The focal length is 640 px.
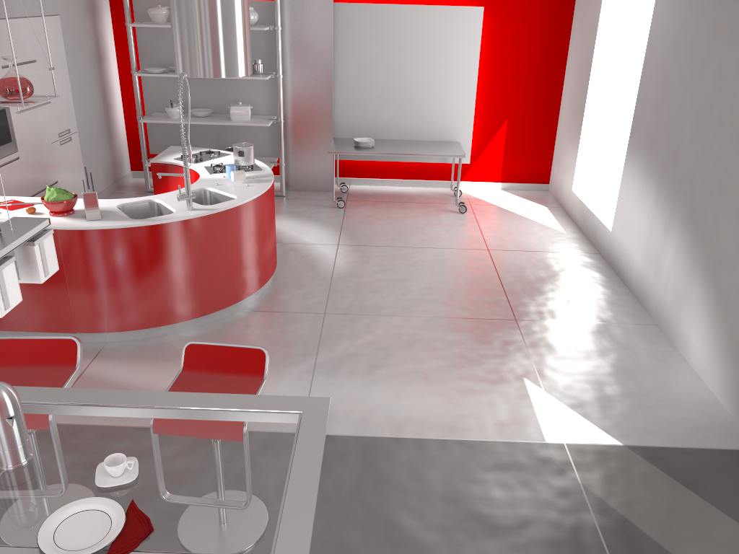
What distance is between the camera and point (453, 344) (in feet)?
15.2

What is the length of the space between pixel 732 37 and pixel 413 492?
3441mm

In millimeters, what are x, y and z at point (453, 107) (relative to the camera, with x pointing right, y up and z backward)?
(1011, 2035, -7695)

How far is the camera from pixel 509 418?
151 inches

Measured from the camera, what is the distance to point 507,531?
9.94 feet

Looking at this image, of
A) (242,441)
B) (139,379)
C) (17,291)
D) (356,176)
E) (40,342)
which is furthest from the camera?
(356,176)

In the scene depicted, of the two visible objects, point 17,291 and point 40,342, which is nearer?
point 17,291

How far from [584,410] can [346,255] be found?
9.45ft

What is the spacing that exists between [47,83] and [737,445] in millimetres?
6529

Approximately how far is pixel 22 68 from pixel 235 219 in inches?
112

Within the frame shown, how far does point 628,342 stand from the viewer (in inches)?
187

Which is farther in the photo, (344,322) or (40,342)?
(344,322)

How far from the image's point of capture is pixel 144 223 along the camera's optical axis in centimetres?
425

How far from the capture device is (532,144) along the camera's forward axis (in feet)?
26.7

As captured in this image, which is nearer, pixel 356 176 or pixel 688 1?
pixel 688 1

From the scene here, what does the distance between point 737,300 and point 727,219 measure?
53cm

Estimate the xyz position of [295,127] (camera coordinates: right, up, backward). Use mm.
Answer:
(-897, 1816, -7763)

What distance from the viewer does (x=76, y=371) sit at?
9.38ft

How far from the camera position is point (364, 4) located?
7257 mm

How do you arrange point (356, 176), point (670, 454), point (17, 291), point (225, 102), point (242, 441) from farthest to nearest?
point (356, 176)
point (225, 102)
point (670, 454)
point (242, 441)
point (17, 291)

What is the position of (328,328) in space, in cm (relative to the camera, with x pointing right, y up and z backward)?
(-31, -39, -481)

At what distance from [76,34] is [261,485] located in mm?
6530

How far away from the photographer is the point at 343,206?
24.5ft
